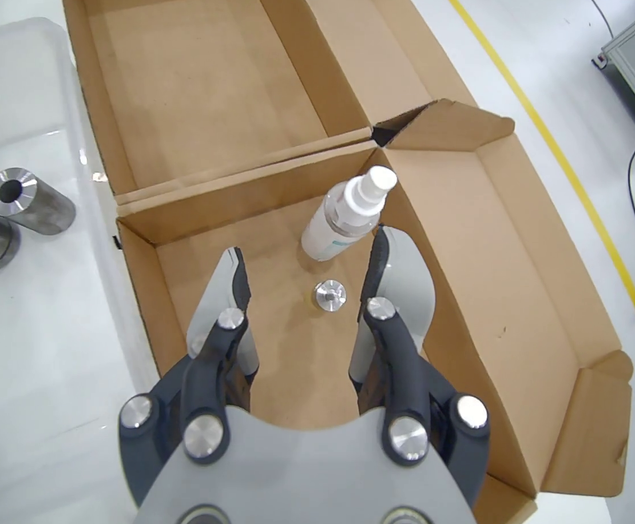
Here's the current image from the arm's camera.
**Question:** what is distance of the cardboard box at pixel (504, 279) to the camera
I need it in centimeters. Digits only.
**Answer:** 28.0

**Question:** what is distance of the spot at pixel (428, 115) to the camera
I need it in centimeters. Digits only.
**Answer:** 22.4

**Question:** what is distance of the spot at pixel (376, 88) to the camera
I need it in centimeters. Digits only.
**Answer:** 26.7

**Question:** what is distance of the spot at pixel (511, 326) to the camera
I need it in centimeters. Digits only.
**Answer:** 25.6

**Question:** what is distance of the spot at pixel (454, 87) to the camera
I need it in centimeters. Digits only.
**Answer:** 38.6

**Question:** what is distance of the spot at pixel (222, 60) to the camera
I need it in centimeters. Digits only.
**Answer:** 29.2

